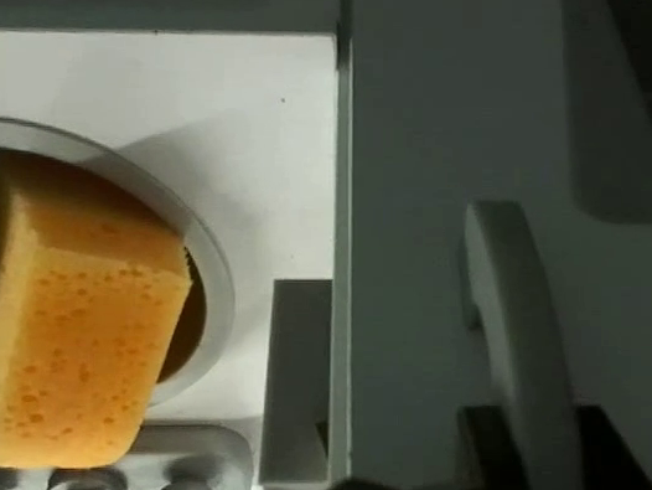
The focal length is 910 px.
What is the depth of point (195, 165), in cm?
31.8
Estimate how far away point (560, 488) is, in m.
0.14
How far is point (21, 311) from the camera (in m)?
0.32
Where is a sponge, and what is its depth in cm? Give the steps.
Position in the image: (66, 346)
Endpoints: (68, 467), (85, 173)
Apparent size = sqrt((85 - 68)^2 + (467 - 173)^2) = 294 px
Real size ≈ 11.7 cm
Distance from the camera = focal length * real size / apparent size = 910 * 11.7 / 294 = 36.2 cm
